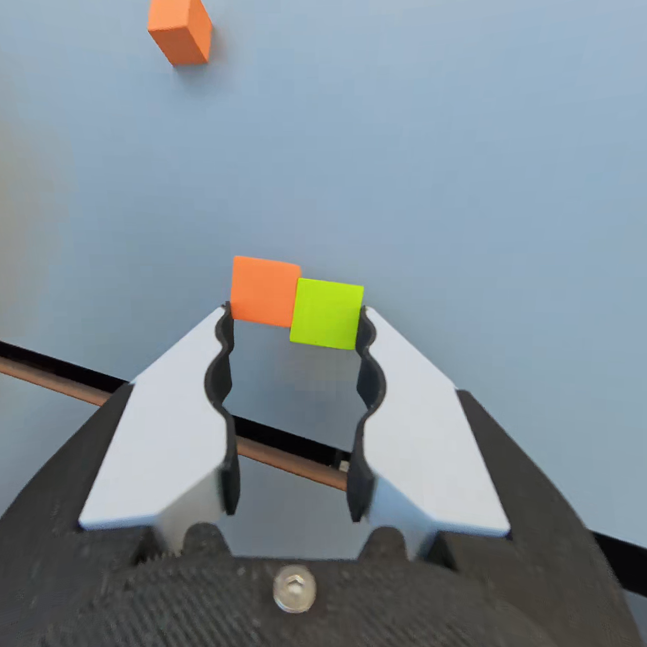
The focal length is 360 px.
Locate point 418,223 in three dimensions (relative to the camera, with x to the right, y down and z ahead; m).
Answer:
(0.048, -0.052, 0.197)

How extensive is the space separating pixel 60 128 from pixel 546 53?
0.972ft

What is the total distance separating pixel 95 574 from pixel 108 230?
228 millimetres

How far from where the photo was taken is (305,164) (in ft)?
0.691

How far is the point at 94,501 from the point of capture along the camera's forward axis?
0.060 meters

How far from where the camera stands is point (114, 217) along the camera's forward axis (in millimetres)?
227

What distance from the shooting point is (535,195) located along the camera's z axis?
0.190 meters

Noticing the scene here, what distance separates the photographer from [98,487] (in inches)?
2.46

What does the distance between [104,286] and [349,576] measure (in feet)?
0.769

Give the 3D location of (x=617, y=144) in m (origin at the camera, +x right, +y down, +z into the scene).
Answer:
(0.137, -0.083, 0.187)

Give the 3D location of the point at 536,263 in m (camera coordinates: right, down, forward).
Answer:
(0.102, -0.028, 0.186)

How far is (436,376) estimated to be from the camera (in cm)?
9.8

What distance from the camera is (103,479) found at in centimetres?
6.4

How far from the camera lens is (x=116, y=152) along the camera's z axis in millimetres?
231

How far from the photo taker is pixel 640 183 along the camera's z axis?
0.183 meters

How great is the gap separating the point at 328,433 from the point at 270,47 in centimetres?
22.8
